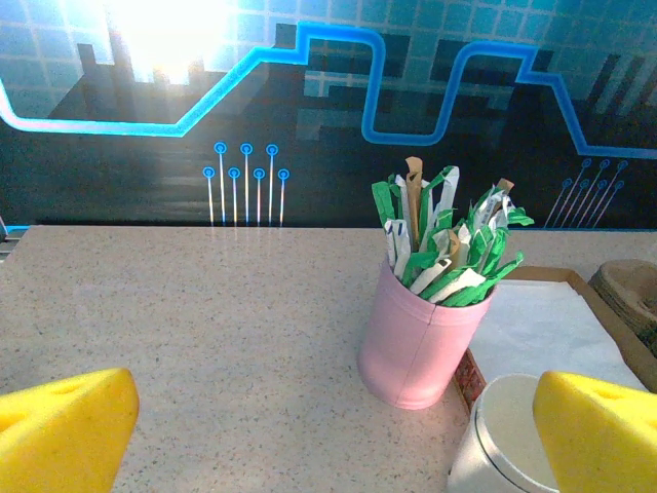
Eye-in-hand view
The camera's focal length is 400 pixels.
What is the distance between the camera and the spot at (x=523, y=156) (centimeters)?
65.9 cm or so.
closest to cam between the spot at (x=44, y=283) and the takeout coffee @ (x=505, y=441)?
Looks like the takeout coffee @ (x=505, y=441).
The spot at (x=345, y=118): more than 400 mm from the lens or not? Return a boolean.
true
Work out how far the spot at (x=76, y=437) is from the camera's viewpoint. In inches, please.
Approximately 2.9 in.
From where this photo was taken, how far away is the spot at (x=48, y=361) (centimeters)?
Roughly 41.4 cm from the viewpoint.
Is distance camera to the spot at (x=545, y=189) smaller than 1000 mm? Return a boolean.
true
